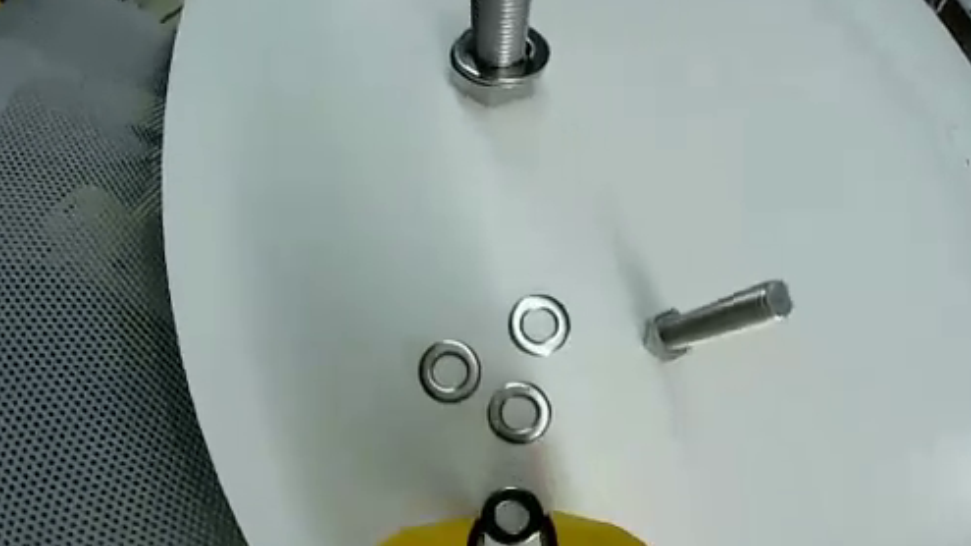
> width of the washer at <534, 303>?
1.8 centimeters
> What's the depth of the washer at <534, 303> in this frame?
13.1 centimeters
